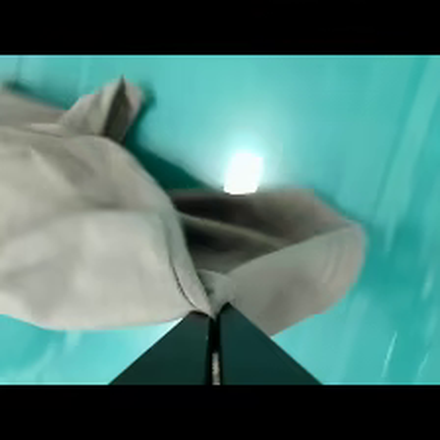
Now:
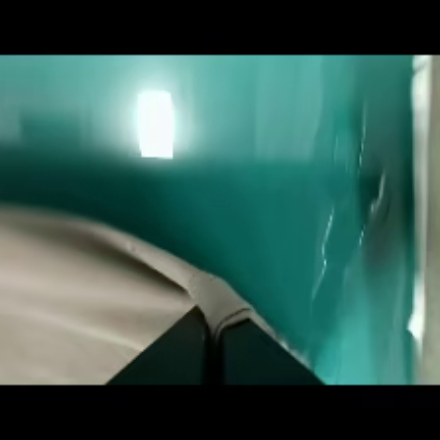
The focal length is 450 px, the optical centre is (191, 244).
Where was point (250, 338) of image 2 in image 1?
on the gripper
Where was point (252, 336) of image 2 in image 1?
on the gripper
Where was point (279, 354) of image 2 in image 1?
on the gripper
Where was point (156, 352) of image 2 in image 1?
on the gripper
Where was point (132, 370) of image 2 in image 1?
on the gripper
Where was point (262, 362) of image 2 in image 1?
on the gripper
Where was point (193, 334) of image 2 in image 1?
on the gripper
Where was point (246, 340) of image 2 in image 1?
on the gripper
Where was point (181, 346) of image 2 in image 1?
on the gripper
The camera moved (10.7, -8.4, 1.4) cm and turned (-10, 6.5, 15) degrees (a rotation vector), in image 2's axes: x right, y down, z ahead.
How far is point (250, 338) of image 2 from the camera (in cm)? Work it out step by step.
In image 1: it moves with the camera, so can't triangulate
Estimated depth ≈ 12.9 cm
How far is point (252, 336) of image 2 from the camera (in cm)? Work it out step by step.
In image 1: it moves with the camera, so can't triangulate
Estimated depth ≈ 13.1 cm
